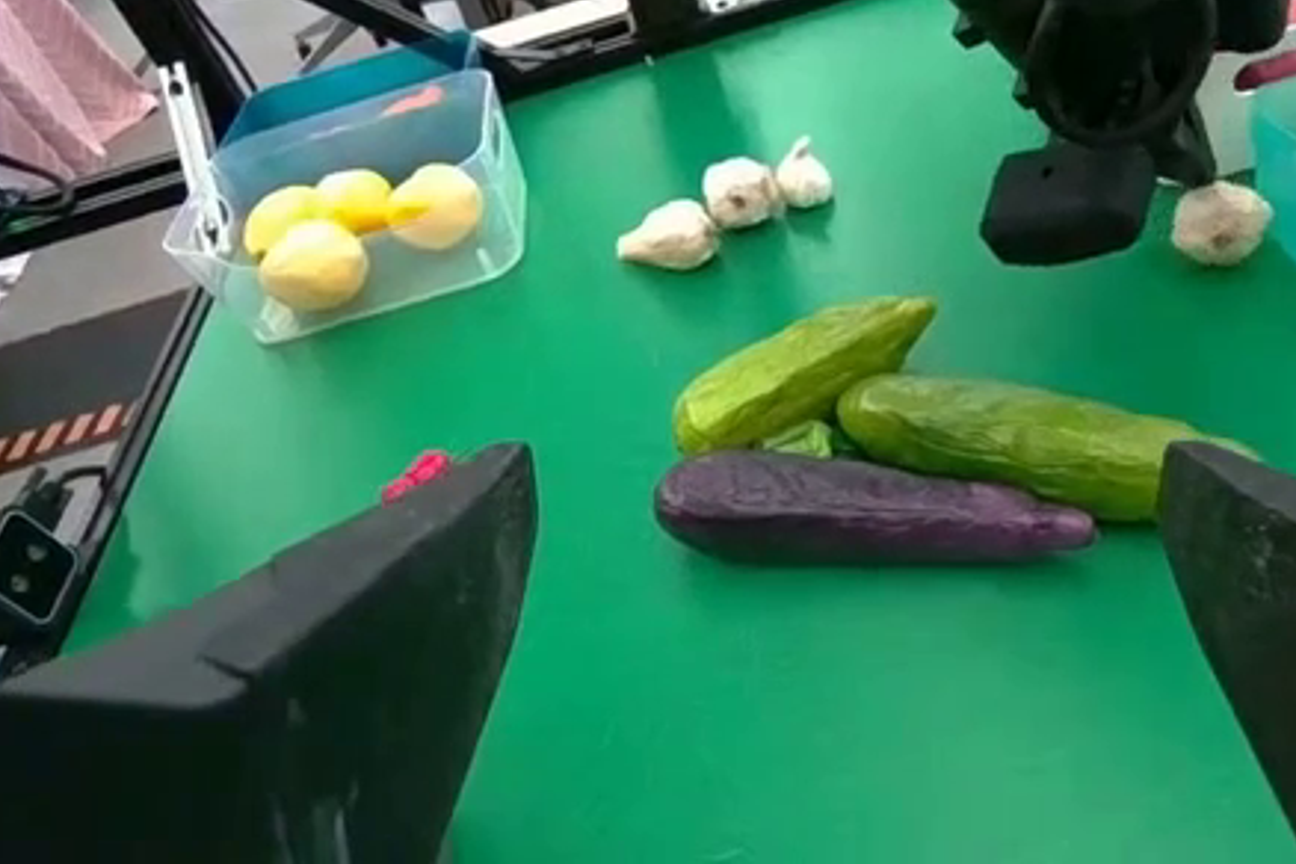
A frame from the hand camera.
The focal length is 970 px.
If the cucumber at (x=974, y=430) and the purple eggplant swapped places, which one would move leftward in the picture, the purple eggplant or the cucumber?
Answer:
the cucumber
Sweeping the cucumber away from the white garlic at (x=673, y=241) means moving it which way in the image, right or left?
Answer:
right
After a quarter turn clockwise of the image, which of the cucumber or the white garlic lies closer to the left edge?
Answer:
the cucumber
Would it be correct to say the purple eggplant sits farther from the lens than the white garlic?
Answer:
no
